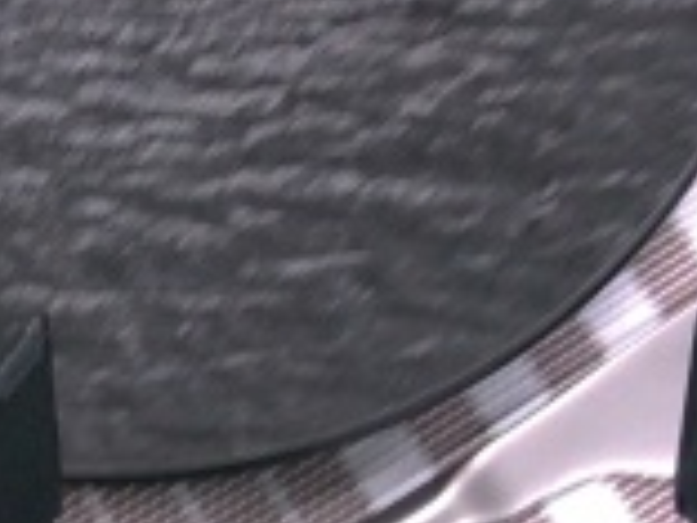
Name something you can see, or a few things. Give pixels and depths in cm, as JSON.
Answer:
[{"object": "silver knife", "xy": [600, 440], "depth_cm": 15.5}, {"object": "round dark textured plate", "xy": [109, 82], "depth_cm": 15.6}]

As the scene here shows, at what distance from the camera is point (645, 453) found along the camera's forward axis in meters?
0.156

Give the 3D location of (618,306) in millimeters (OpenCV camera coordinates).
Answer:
(44, 7, 161)

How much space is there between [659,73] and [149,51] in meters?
0.079

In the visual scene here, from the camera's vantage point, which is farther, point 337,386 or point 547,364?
point 547,364

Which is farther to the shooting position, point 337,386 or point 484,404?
point 484,404

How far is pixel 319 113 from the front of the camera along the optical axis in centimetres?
15.5

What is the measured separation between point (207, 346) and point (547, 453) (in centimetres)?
5.7

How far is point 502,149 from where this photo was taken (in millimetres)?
149

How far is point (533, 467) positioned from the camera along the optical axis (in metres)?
0.153

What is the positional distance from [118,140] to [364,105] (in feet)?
0.129

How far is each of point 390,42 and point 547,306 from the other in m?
0.050

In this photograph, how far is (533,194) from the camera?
0.475 ft

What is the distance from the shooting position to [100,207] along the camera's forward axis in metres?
0.150

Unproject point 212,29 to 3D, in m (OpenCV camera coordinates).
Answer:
(-0.022, -0.038, 0.159)

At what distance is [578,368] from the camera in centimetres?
15.9

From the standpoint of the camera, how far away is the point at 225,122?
155 mm
